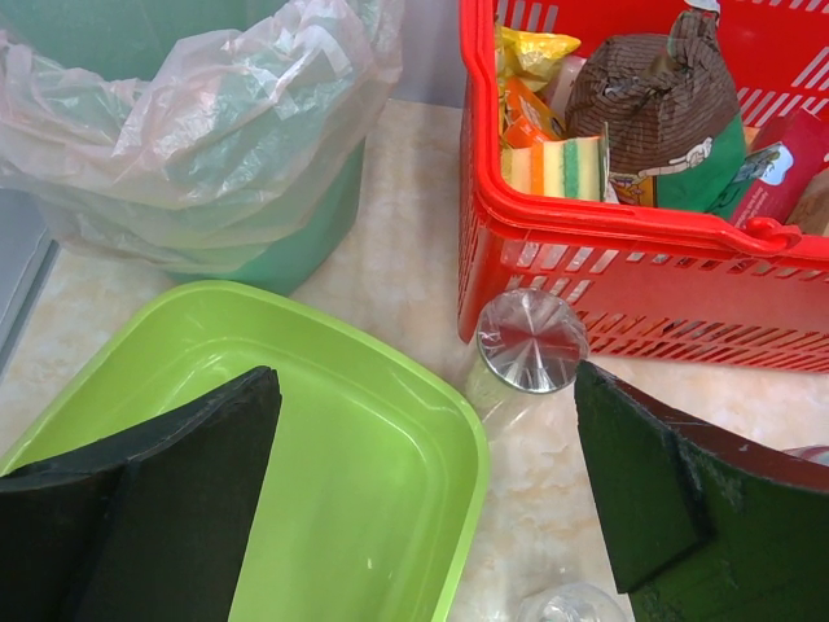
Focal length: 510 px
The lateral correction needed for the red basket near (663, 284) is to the right.
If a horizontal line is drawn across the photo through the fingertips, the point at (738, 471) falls below it.
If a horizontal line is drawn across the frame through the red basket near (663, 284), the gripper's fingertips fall below it.
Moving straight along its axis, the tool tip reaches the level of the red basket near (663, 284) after 0.138 m.
